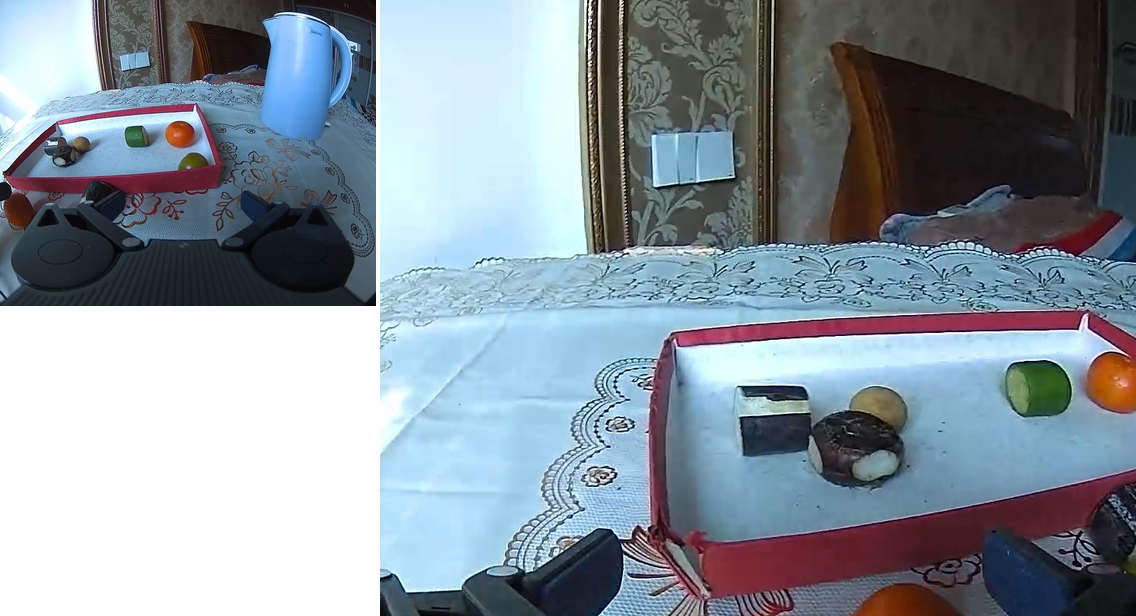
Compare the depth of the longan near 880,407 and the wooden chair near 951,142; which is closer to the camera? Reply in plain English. Out of the longan near 880,407 and the wooden chair near 951,142, closest to the camera is the longan.
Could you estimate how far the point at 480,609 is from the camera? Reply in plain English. The camera is separated from the point at 480,609 by 0.076 metres.
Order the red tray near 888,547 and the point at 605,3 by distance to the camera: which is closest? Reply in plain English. In the comparison between the red tray near 888,547 and the point at 605,3, the closer to the camera is the red tray near 888,547.
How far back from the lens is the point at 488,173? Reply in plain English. From the viewpoint of this photo, the point at 488,173 is 0.805 metres away.
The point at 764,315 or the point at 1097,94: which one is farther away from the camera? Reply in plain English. From the camera's viewpoint, the farther of the point at 764,315 and the point at 1097,94 is the point at 1097,94.
